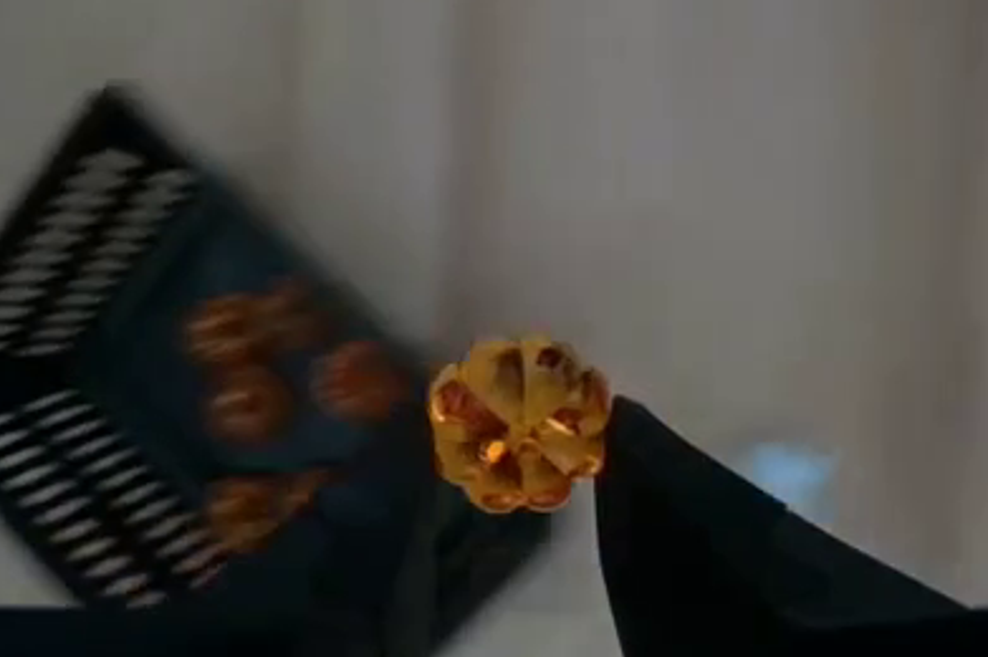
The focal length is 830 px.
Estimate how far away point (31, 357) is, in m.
0.24
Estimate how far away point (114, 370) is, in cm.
25.8
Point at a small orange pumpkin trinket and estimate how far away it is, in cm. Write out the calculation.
Position in the image: (516, 425)
Endpoints: (433, 425), (605, 425)
Apparent span = 605 - 433 = 172 px
True span ≈ 2.1 cm
Distance = focal length * true span / apparent span = 830 * 2.1 / 172 = 10.1 cm
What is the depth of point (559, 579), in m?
0.23
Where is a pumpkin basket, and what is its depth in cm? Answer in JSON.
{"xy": [168, 430], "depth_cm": 25.5}
